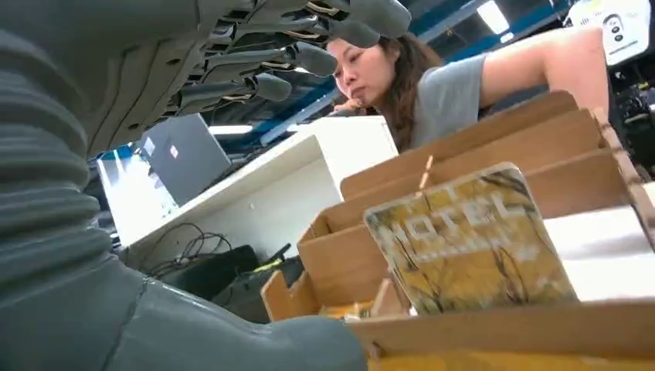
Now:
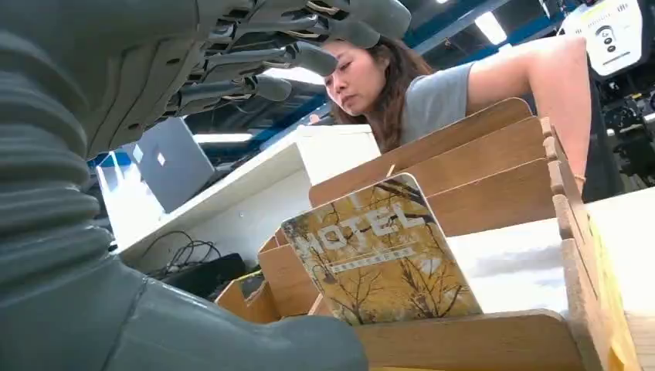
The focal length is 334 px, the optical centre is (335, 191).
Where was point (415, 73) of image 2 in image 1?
[426, 64]
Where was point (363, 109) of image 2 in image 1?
[374, 101]
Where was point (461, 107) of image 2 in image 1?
[474, 99]
